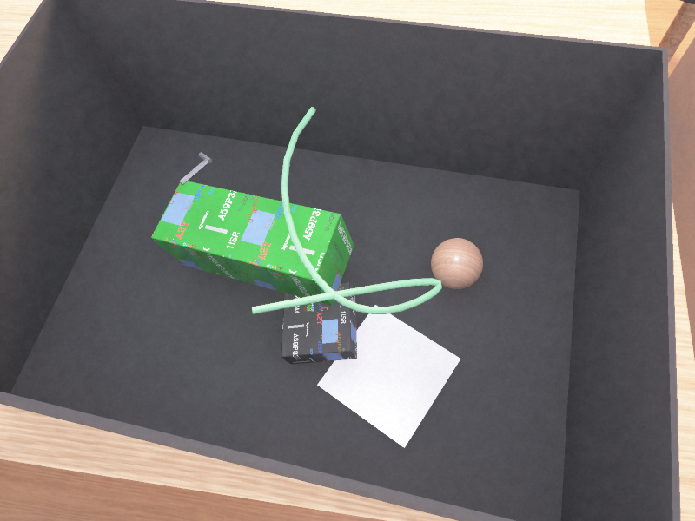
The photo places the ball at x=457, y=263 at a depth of five hundred fifty-six millimetres.
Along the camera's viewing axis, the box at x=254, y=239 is five hundred thirty millimetres out.
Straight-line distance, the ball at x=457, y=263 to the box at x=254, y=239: two hundred fourteen millimetres.
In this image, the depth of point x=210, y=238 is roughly five hundred forty-one millimetres.
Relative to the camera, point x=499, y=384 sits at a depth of five hundred fifty-one millimetres.
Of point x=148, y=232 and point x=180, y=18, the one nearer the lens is point x=180, y=18.
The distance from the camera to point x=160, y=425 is five hundred fifty-eight millimetres.
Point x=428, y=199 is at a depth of six hundred fifty-five millimetres.
